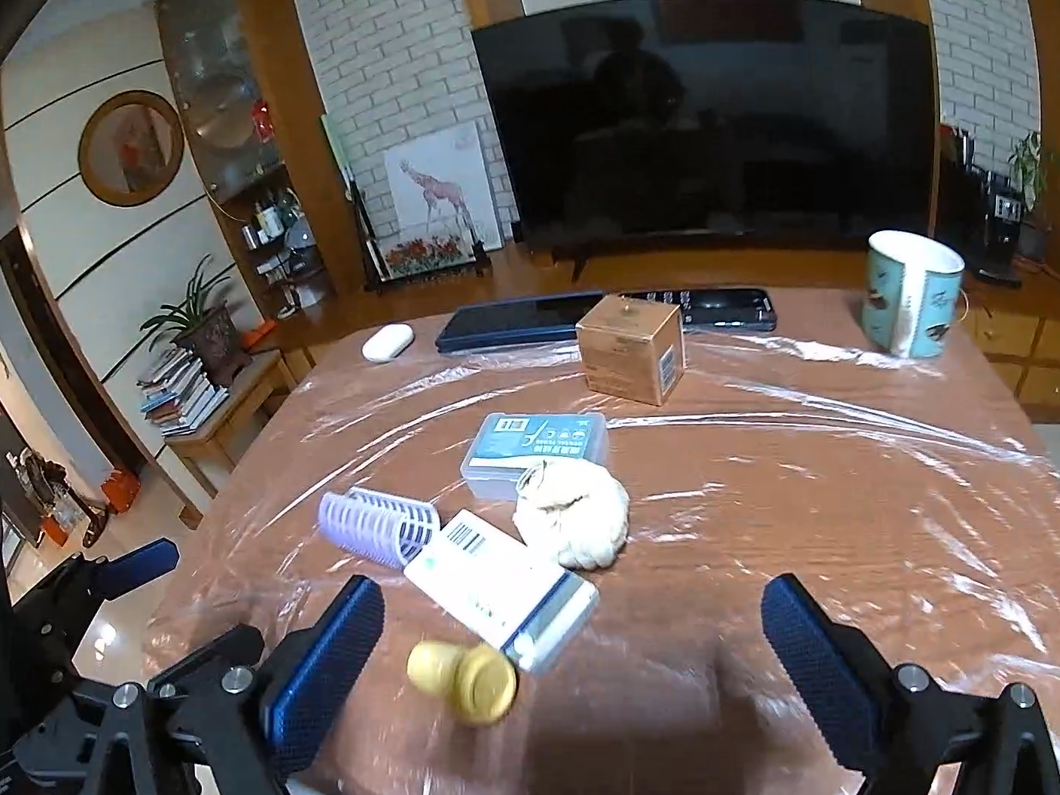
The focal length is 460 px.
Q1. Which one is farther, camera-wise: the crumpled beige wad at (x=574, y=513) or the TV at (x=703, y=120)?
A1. the TV

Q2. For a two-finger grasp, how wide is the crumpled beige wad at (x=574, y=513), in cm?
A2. about 5.5cm

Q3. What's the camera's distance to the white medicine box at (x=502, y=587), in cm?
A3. about 21.1cm

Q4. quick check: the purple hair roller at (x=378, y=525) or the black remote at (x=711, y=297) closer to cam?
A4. the purple hair roller

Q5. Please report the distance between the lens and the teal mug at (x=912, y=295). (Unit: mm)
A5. about 260mm

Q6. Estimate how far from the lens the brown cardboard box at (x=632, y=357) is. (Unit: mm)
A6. about 287mm

